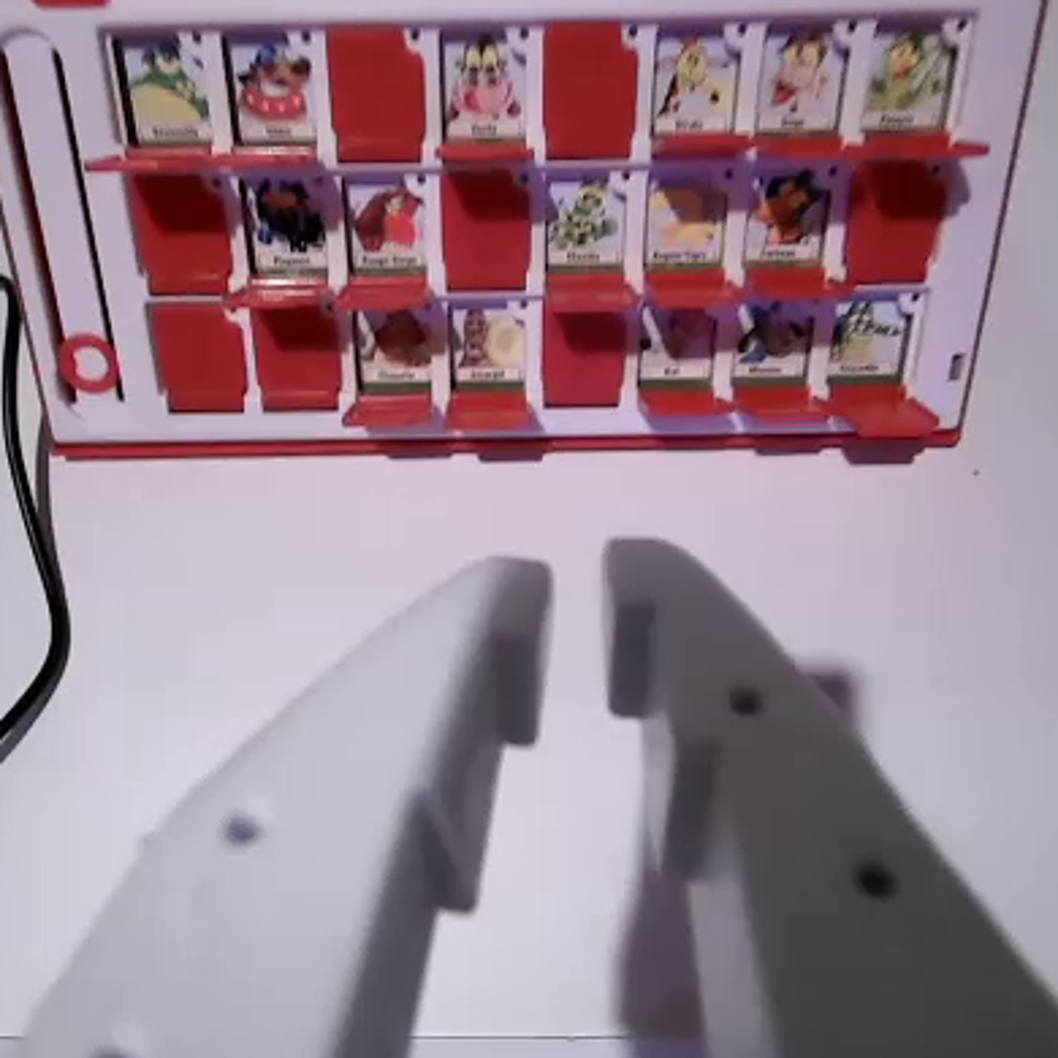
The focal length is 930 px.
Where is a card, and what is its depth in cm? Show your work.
Location: (161, 80)
Opposite edges: (120, 95), (201, 85)
Span in the image = √((201 - 120)² + (95 - 85)²) = 82 px
Physical span ≈ 2.4 cm
Depth = focal length · physical span / span in the image = 930 · 2.4 / 82 = 27.2 cm
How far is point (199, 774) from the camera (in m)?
0.28
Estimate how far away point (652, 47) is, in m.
0.27
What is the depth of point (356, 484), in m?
0.32
